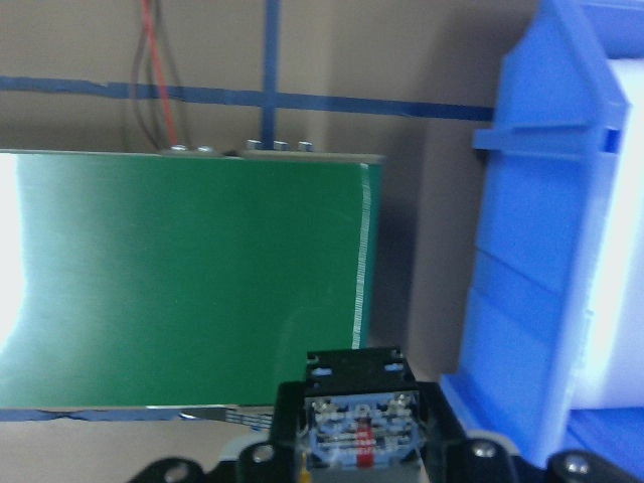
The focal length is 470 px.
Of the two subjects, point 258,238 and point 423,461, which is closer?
point 423,461

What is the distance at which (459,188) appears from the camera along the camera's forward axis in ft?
1.133

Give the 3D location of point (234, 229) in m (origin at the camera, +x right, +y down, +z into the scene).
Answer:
(-0.051, -0.007, 0.267)

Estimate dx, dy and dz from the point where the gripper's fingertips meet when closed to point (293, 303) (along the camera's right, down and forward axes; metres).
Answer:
(-0.030, -0.021, 0.119)

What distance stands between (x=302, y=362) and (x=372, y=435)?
0.154 metres

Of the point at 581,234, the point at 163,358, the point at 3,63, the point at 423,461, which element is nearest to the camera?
the point at 423,461

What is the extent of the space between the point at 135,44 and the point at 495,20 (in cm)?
24.2

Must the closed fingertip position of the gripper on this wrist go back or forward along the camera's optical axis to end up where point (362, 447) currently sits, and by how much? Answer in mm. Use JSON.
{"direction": "back", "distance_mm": 26}

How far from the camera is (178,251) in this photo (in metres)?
0.266

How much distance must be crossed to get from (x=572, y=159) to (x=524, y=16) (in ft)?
0.496

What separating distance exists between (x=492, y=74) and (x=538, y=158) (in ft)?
0.308

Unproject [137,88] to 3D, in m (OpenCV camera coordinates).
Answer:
(-0.123, -0.101, 0.308)

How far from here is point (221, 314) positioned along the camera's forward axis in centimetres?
27.6

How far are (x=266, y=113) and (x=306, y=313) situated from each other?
0.458 ft

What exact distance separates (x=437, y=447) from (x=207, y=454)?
297 millimetres

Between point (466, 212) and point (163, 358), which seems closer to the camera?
point (163, 358)

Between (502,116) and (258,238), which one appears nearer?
(258,238)

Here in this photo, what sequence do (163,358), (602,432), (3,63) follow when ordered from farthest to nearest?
(602,432)
(3,63)
(163,358)

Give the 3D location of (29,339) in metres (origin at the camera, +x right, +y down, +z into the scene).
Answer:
(-0.168, 0.056, 0.266)

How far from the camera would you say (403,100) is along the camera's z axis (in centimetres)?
32.7

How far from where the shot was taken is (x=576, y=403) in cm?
36.1

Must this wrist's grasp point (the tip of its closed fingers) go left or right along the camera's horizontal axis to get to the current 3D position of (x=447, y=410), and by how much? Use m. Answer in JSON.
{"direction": "right", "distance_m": 0.024}

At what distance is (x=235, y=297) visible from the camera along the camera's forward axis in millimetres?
275

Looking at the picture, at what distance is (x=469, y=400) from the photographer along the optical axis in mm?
335

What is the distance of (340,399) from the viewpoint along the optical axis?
5.47 inches

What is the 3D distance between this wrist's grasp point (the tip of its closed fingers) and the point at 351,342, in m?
0.130

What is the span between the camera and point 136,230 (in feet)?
0.857
